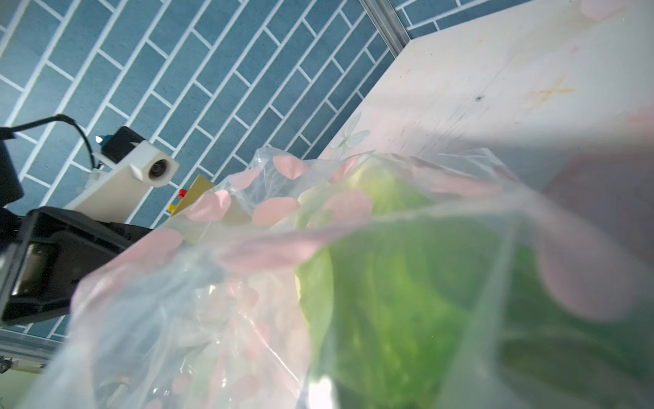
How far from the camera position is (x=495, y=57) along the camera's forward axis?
0.248 meters

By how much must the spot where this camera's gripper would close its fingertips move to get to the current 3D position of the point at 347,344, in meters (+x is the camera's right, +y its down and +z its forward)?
(0.008, 0.007, 0.013)

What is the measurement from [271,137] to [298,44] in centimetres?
17.6

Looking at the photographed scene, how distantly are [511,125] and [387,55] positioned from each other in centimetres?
40.6

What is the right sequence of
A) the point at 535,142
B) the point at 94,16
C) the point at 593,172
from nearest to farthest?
the point at 593,172 → the point at 535,142 → the point at 94,16

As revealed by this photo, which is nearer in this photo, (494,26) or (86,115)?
(494,26)

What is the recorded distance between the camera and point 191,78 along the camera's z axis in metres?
0.428

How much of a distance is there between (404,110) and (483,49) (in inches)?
4.04

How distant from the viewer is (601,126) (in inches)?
5.56

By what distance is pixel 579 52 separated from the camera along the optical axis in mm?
178

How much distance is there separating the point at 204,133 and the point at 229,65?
0.133 meters

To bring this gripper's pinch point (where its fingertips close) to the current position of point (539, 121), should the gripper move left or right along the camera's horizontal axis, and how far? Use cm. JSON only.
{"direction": "right", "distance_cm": 15.7}

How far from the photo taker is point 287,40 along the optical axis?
1.456 feet

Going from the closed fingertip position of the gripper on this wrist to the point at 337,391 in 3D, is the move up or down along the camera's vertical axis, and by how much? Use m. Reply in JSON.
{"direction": "down", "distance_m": 0.019}

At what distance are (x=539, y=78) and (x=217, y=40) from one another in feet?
1.567

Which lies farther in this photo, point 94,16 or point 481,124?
point 94,16

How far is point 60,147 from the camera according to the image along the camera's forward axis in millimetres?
413

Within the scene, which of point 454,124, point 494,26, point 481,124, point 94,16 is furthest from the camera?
point 94,16

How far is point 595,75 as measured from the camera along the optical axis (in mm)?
160

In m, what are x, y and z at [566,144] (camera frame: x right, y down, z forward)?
(0.155, -0.042, 0.151)

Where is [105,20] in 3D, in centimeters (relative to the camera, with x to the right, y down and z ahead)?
(-35.8, -28.4, 36.6)

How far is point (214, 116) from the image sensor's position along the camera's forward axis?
46.3cm

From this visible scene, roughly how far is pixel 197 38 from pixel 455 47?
0.425 m

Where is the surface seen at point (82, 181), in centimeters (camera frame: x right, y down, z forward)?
(-47.8, -5.5, 44.2)

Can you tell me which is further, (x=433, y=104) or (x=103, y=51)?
(x=103, y=51)

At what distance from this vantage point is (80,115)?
0.404m

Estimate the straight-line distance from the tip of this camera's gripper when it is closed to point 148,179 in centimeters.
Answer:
18.2
